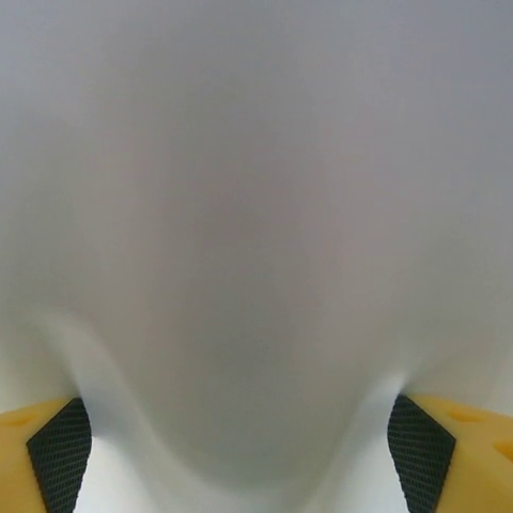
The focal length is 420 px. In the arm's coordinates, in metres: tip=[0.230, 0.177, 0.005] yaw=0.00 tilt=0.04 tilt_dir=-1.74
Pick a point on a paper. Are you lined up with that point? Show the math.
Paper: pixel (237, 214)
Spot straight below the gripper: (238, 416)
Offset right in the image: about 0.001 m
Offset up in the image: about 0.049 m
Image right, in the arm's axes = (cos(yaw), sin(yaw)) = (cos(0.00), sin(0.00)) = (1.000, 0.000)
Image up, in the arm's axes = (-sin(yaw), cos(yaw)) = (0.000, 1.000)
Move = offset right * image right + offset up * image up = 0.001 * (1.000, 0.000) + 0.049 * (0.000, 1.000) = (0.001, 0.049) m
Goal = tip + move = (0.230, 0.177) + (0.001, 0.049) = (0.231, 0.226) m
Length of the move = sqrt(0.001^2 + 0.049^2) = 0.049 m
Lined up (within 0.02 m)? 0.049 >= 0.02, so no
